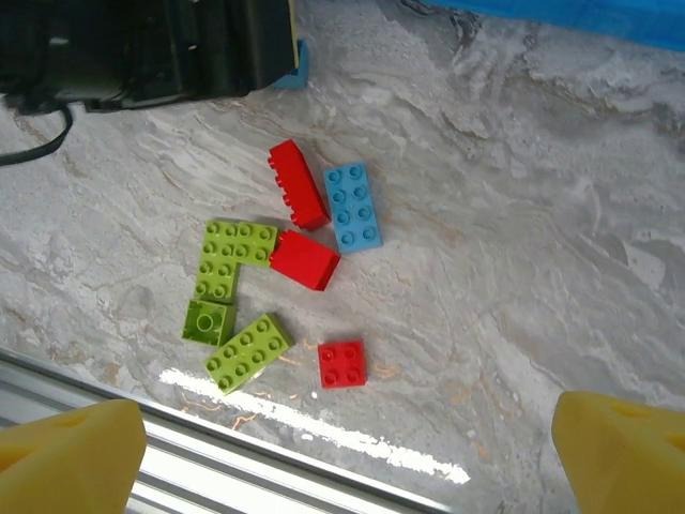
To centre the bright blue rectangular plastic bin at pixel <648, 21> in the shot, which way should the camera pan, left or right?
Right
In a selfie-style mirrored version of this photo, is the bright blue rectangular plastic bin at pixel <648, 21> on the left side?
Yes
